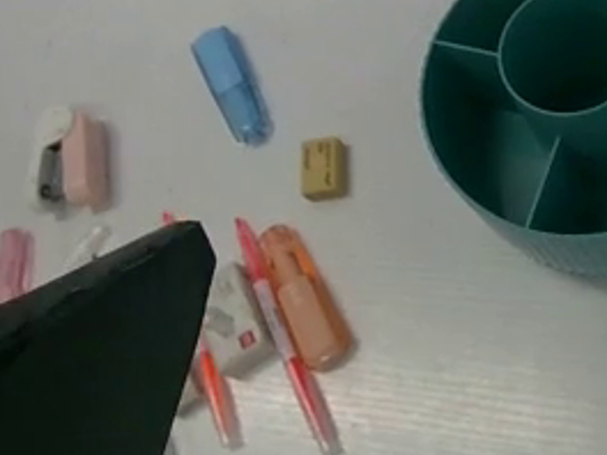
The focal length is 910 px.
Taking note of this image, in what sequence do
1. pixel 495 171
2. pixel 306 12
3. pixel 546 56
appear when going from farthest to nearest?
1. pixel 306 12
2. pixel 495 171
3. pixel 546 56

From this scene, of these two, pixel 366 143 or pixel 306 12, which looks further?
pixel 306 12

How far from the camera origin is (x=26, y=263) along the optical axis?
1.941ft

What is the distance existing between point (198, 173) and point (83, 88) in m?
0.116

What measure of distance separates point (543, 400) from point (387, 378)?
81mm

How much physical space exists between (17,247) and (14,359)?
0.511m

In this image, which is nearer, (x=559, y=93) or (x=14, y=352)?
(x=14, y=352)

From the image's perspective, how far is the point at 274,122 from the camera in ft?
1.787

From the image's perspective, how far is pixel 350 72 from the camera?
53.2 cm

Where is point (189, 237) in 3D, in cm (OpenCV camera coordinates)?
(-1.7, 0.1, 15.0)

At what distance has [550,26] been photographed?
37.0cm

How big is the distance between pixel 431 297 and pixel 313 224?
8.3 cm

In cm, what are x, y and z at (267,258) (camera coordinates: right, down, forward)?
(-1.8, 1.6, 51.3)

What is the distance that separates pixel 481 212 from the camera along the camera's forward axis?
1.216 ft

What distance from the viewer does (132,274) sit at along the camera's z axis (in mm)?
129

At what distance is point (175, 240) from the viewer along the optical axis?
145 millimetres

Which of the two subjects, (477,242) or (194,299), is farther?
(477,242)

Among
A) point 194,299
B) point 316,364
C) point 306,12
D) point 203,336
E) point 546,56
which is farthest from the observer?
point 306,12

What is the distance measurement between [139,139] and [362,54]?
0.496 ft

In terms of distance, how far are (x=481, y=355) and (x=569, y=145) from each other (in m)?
0.130

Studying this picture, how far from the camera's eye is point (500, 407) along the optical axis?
1.432 ft

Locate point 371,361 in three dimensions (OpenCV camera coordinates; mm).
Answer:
(36, 68, 474)

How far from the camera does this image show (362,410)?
46.9 cm
